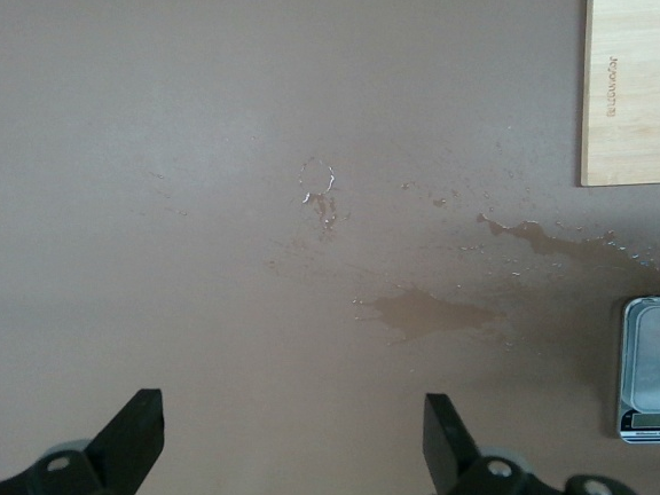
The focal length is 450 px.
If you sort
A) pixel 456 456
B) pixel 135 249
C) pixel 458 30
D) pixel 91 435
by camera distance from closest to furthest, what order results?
1. pixel 456 456
2. pixel 458 30
3. pixel 135 249
4. pixel 91 435

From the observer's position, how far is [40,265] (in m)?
0.602

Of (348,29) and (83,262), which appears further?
(83,262)

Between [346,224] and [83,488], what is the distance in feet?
1.664

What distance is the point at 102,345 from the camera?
61.7 centimetres

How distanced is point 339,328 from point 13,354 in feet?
1.537

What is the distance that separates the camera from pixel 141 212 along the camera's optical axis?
59.0 cm

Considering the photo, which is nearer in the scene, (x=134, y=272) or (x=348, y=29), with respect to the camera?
(x=348, y=29)

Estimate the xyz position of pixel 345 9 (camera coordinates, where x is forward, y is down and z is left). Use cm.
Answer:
(55.1, -29.6, -1.9)

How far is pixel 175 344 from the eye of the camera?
24.21 inches

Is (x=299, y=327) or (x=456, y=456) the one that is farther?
(x=299, y=327)

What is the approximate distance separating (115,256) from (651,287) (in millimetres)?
721

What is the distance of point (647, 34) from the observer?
543 millimetres

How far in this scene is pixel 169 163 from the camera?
58.1cm

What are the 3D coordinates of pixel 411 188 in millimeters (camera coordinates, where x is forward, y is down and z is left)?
(580, -77, -106)

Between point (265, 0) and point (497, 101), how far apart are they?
318 mm

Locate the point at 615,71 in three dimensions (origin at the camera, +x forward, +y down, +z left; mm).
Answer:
(549, -216, -352)

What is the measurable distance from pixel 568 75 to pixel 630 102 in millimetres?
83

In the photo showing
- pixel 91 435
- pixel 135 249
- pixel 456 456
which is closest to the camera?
pixel 456 456

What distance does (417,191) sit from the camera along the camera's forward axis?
580 mm

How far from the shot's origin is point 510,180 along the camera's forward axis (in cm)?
57.6

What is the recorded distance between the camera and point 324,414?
0.625m

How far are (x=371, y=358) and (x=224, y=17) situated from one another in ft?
1.590
